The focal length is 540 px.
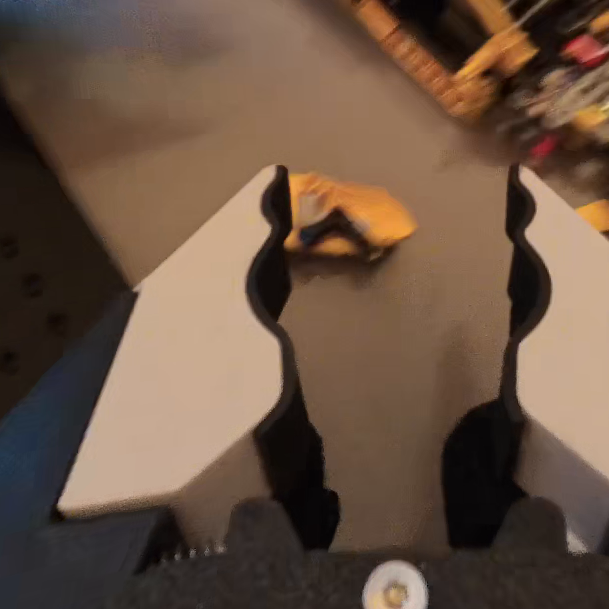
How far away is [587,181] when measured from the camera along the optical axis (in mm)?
196

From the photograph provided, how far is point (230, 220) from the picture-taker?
113 millimetres

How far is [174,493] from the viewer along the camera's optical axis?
7.0 centimetres

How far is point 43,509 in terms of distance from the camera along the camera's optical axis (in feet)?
0.234

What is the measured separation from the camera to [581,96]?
0.569 feet

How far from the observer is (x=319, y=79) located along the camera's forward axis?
240 millimetres

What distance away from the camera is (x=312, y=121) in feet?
0.785

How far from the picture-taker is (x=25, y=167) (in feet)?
0.891

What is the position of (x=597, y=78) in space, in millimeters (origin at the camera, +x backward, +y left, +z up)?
(-172, -109, 85)

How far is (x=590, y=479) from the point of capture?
0.203 ft

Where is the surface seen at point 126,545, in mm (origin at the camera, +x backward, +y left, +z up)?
(-66, 17, -24)
